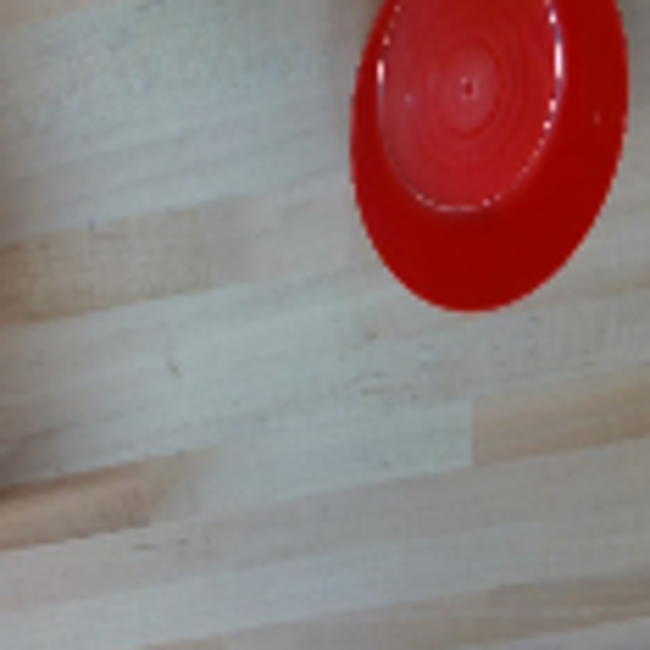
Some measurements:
The real-world distance between the red bowl @ (486,130) and the surface at (347,191) is approximately 7 cm.
The red bowl @ (486,130) appears at a camera distance of 34 cm.
The surface at (2,313) lies at roughly 36 cm from the camera.
The depth at the surface at (547,241) is 34 cm.
